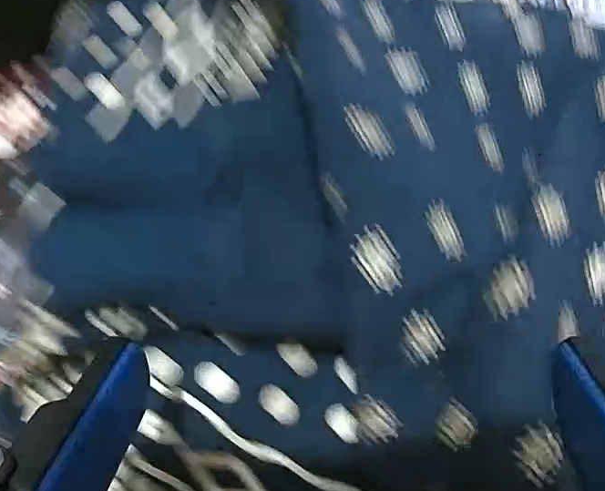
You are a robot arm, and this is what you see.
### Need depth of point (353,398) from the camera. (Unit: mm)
about 156 mm

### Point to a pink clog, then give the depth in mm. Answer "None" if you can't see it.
None

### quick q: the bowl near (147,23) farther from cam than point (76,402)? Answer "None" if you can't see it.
None

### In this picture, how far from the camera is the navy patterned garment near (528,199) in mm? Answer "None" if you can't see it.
about 183 mm

